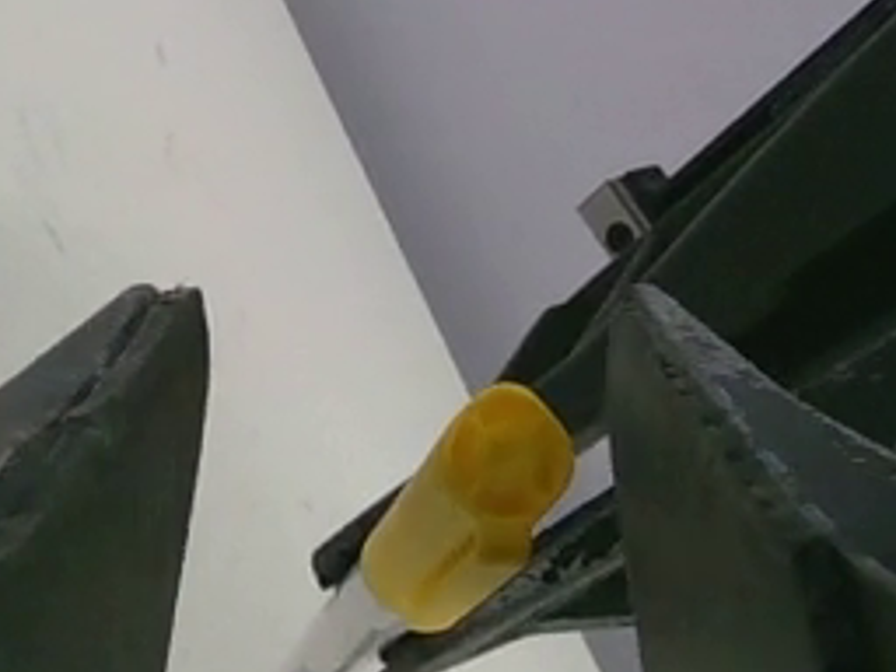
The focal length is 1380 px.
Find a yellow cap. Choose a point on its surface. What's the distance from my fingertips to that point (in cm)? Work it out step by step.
Where the fingertips would meet: at (401, 317), depth: about 14.9 cm
Yellow cap: at (456, 523), depth: about 12.7 cm
Ahead = object depth - fingertip depth = 12.7 - 14.9 = -2.2 cm
Right of the fingertips: about 0.5 cm
Down from the fingertips: about 1.6 cm
Total distance = sqrt(ahead^2 + right^2 + down^2) = sqrt((-2.2)^2 + 0.5^2 + 1.6^2) = 2.8 cm
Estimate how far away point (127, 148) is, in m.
0.52
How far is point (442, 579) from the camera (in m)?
0.14
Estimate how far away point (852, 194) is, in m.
0.18
